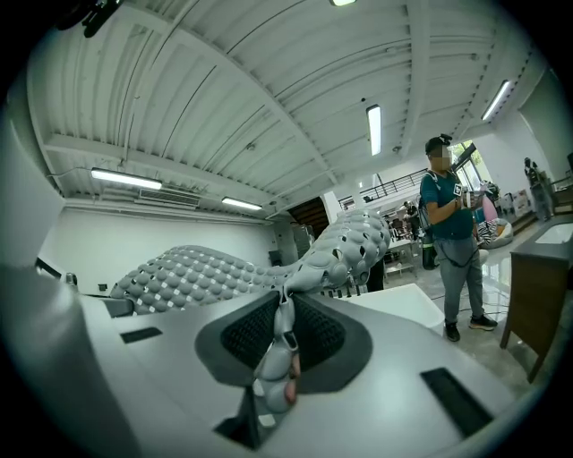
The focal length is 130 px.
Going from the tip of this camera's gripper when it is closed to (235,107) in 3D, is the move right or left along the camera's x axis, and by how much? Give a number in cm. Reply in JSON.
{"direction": "left", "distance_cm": 60.7}

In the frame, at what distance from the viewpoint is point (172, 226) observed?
102.08 inches

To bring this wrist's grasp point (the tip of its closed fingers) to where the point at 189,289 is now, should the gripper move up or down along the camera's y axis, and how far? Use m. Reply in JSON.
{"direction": "down", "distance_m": 0.073}

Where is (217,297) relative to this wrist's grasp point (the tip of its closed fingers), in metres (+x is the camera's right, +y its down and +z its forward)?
(-0.139, 0.095, 0.134)

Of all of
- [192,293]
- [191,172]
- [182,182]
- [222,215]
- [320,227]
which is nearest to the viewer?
[192,293]

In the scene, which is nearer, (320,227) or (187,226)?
(187,226)

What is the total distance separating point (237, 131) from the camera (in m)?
1.541

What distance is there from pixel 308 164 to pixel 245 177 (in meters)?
1.335

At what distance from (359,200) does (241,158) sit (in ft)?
9.519

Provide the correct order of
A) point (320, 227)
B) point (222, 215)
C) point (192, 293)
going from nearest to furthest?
point (192, 293)
point (222, 215)
point (320, 227)

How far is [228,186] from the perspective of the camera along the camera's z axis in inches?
97.55

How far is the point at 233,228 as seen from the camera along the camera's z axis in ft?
13.620

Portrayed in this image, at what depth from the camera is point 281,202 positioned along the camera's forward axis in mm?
4130

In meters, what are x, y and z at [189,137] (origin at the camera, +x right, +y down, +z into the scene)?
(-1.305, -1.165, 1.364)

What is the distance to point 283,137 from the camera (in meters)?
1.859

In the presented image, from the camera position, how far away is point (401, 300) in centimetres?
84.0

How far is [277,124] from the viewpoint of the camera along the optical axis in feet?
5.274

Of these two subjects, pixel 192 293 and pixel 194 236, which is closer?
pixel 192 293

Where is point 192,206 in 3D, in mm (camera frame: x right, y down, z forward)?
(-2086, -418, 2567)

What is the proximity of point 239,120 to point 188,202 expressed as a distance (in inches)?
78.93

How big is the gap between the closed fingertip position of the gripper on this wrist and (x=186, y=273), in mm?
242

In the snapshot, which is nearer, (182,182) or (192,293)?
(192,293)

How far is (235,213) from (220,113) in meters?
3.343

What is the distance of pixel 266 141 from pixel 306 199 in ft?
7.705

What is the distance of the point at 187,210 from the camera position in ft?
8.442

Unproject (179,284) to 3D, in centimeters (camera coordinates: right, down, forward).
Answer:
(-21.3, 11.7, 21.1)

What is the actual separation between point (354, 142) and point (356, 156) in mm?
527
